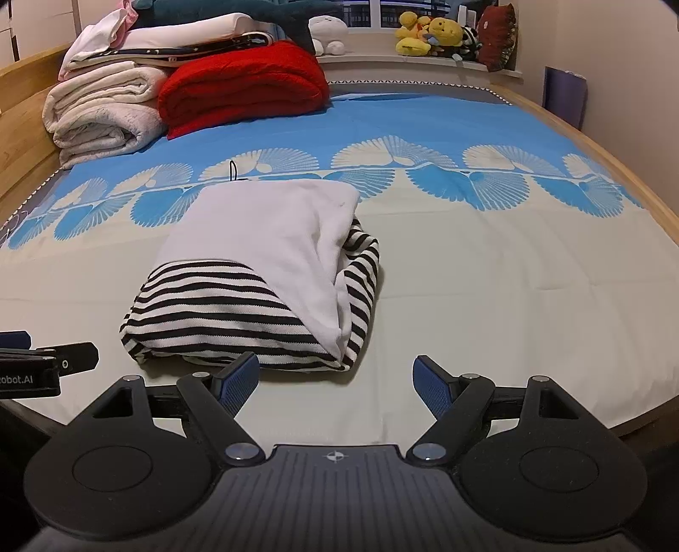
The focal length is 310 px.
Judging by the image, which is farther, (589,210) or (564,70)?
(564,70)

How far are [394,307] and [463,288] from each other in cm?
9.4

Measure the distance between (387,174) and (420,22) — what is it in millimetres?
1264

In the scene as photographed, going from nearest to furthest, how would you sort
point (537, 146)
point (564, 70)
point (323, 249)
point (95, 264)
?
point (323, 249), point (95, 264), point (537, 146), point (564, 70)

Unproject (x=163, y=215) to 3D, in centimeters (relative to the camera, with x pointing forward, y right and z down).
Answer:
(56.3, -34.9, -14.3)

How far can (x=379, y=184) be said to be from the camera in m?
0.569

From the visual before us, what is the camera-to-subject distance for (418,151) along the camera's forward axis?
671 mm

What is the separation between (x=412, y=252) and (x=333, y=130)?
547mm

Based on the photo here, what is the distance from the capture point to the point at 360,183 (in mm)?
574

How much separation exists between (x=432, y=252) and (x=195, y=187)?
1.696 ft

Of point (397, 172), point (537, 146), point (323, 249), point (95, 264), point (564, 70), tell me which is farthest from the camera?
point (564, 70)

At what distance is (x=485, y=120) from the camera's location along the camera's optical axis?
85.7 cm

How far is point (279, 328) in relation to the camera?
26.6 centimetres

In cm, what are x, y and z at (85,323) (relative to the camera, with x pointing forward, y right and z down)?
(36.8, -37.9, 5.7)

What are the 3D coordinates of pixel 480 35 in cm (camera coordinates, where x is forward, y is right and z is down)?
(110.5, 72.0, -125.6)

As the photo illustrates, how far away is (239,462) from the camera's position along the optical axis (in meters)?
0.054

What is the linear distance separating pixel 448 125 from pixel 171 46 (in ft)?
3.238

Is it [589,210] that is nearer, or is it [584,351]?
[584,351]

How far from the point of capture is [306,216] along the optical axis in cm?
35.9

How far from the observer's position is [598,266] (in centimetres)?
37.7

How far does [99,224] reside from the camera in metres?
0.575

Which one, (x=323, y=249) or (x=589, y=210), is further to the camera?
(x=589, y=210)

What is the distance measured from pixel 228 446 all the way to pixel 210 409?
0.017 meters
